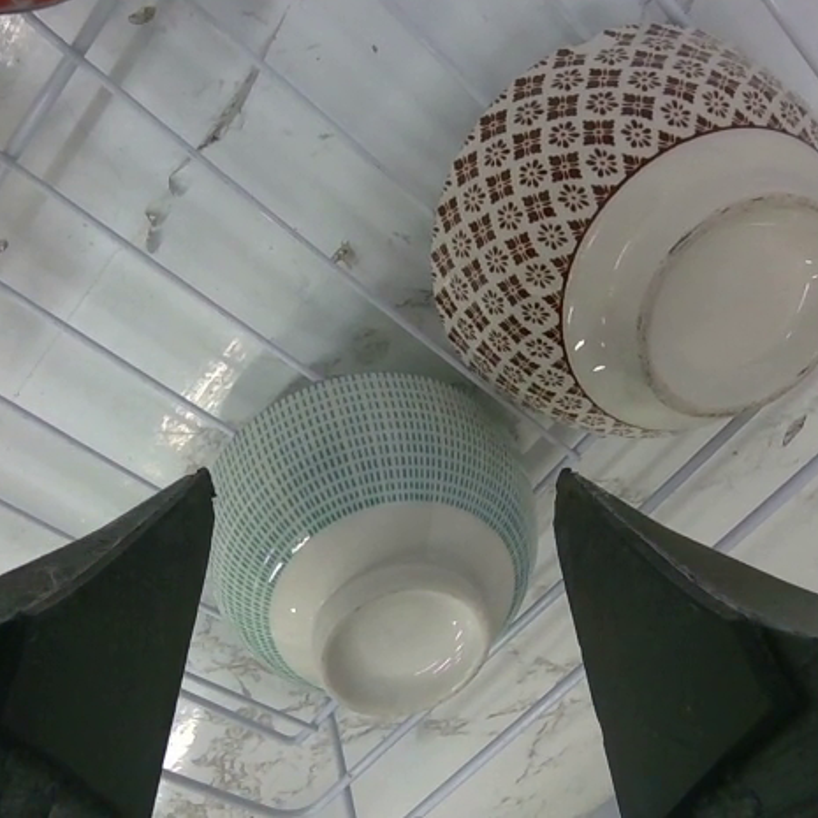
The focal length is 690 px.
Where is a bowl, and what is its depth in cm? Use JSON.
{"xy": [372, 555], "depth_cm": 17.6}
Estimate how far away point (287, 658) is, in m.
0.191
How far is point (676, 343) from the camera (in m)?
0.157
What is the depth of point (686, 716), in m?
0.085
